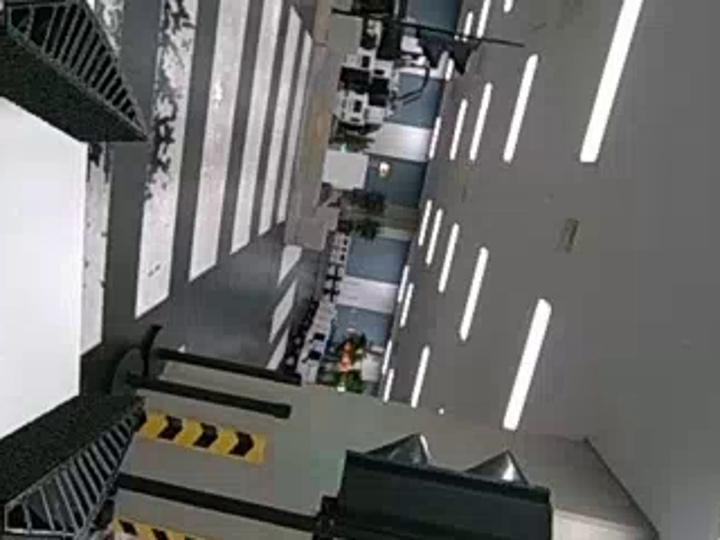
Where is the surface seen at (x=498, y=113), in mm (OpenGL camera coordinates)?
(2021, 2310, -7350)

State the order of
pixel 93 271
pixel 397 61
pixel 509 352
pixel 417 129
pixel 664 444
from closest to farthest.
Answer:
pixel 93 271 → pixel 664 444 → pixel 509 352 → pixel 397 61 → pixel 417 129

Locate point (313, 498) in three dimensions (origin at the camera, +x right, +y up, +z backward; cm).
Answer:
(-24.1, -117.7, -249.6)

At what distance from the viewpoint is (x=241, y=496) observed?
8.194ft

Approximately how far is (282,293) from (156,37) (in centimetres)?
562.1

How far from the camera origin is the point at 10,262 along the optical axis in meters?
0.447

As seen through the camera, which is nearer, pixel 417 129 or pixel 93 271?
pixel 93 271

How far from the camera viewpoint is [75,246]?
55.0 cm

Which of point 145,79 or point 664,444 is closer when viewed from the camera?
point 145,79

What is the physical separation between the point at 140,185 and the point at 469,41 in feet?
15.948

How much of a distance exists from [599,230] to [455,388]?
3.558 metres

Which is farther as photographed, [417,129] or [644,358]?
[417,129]

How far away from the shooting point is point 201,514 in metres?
2.508

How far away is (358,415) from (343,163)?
6.435m

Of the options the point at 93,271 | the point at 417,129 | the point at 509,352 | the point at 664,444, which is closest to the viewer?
the point at 93,271

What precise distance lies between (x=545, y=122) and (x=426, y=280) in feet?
18.720

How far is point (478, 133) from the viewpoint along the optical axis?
850.3 cm

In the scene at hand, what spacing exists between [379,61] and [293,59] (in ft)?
15.671

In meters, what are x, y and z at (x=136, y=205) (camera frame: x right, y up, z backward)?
(-1.061, 0.304, -2.227)

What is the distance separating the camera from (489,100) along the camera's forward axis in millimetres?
8132

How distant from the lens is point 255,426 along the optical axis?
261.5 cm

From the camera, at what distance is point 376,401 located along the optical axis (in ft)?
10.376

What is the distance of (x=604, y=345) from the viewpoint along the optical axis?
3200mm
